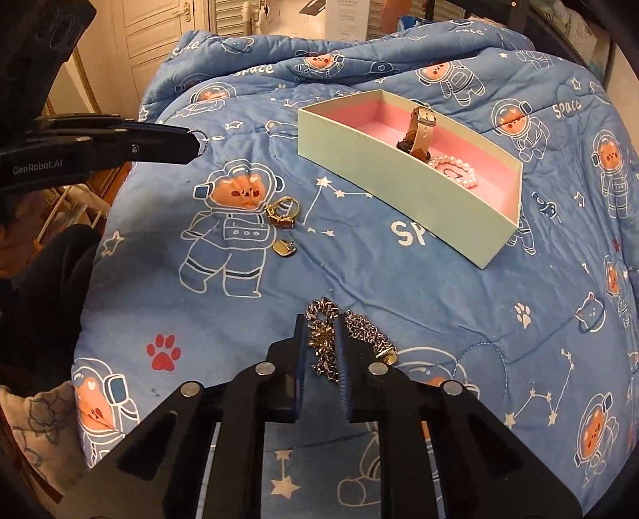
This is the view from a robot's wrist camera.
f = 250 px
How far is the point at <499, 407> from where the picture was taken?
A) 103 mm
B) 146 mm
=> A
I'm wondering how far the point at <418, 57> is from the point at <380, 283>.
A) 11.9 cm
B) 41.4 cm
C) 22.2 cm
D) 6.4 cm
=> B
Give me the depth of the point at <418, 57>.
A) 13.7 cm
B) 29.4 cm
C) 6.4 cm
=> B
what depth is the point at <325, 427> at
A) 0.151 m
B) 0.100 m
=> B
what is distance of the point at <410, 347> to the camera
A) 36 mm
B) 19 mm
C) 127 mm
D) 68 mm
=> C
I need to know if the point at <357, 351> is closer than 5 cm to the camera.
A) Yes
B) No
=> B
